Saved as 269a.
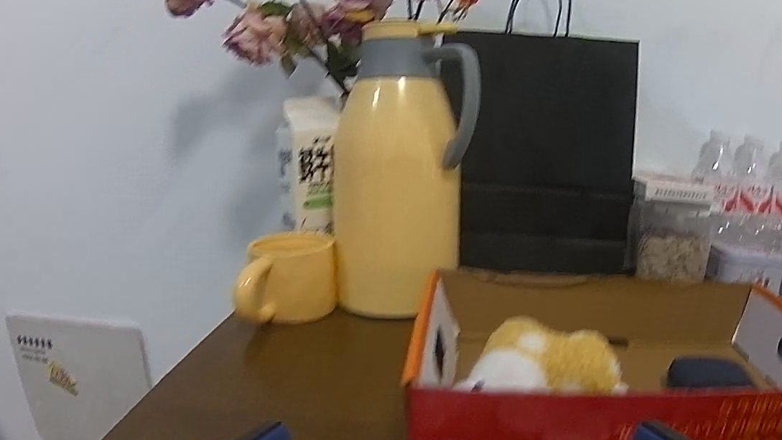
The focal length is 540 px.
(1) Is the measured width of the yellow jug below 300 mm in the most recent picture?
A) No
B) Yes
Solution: B
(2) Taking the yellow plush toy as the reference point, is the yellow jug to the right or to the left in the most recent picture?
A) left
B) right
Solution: A
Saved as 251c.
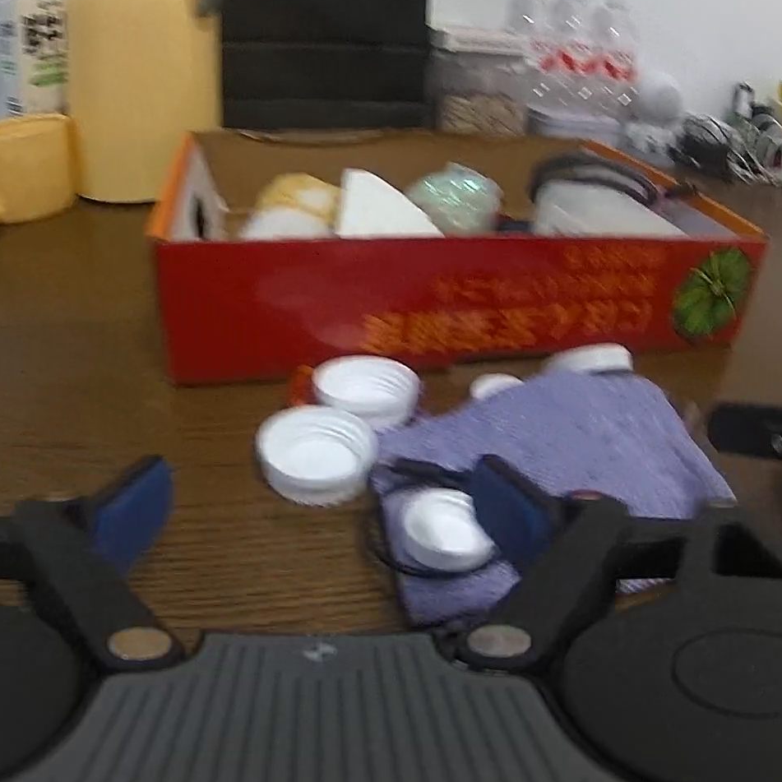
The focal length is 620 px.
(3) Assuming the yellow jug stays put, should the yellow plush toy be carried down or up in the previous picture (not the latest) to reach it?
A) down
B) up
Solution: B
